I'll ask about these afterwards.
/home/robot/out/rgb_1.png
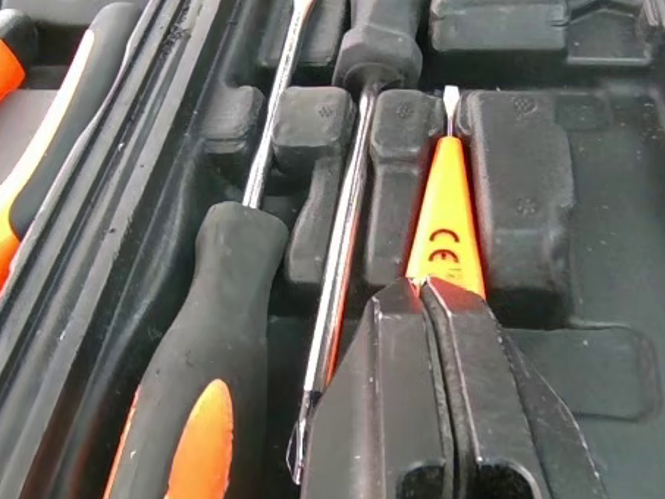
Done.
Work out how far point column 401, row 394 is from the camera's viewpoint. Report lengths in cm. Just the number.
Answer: 7.6
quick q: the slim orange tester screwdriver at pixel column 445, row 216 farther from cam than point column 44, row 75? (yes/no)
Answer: No.
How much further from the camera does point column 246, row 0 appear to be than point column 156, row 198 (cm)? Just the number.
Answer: 4.2
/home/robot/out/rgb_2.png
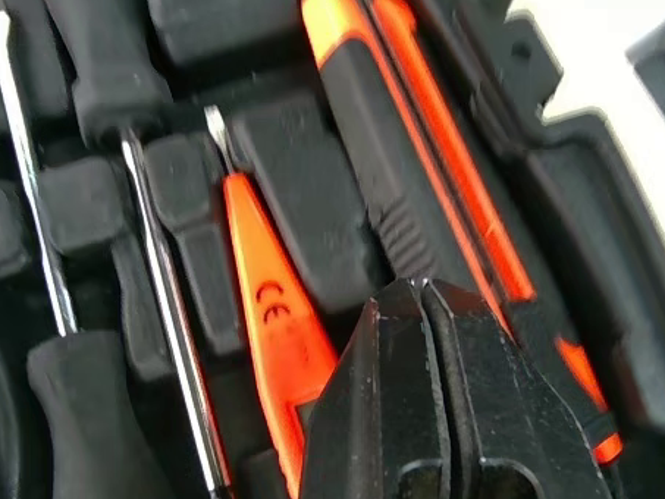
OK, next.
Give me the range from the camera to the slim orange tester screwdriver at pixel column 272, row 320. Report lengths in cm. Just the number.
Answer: 11.5
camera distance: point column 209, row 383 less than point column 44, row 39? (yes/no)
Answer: Yes.
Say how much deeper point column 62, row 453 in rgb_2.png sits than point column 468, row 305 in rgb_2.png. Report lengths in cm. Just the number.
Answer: 2.9
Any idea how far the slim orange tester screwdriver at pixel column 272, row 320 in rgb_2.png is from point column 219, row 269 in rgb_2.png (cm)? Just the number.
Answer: 1.7
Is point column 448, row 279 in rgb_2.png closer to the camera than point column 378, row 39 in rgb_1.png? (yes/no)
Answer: Yes.
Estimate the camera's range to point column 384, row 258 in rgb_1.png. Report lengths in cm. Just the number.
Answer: 11.2
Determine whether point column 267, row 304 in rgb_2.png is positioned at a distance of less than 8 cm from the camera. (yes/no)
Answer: No.
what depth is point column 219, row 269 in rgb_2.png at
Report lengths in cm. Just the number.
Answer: 12.2
